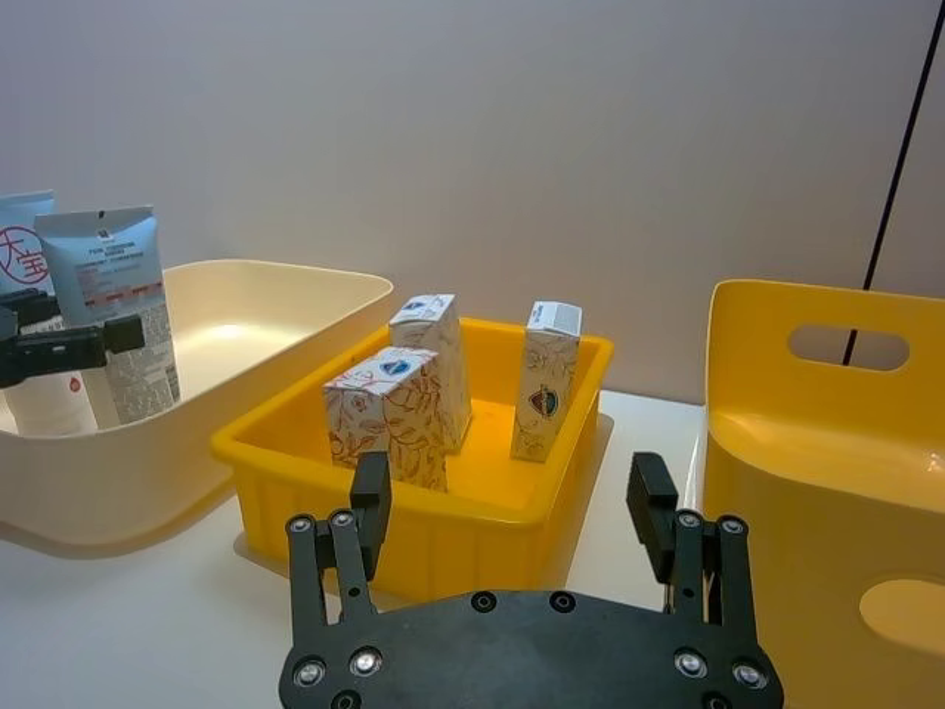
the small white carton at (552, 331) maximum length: 11.0 cm.
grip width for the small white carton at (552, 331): 3.4 cm.
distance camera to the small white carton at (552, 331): 37.0 cm.
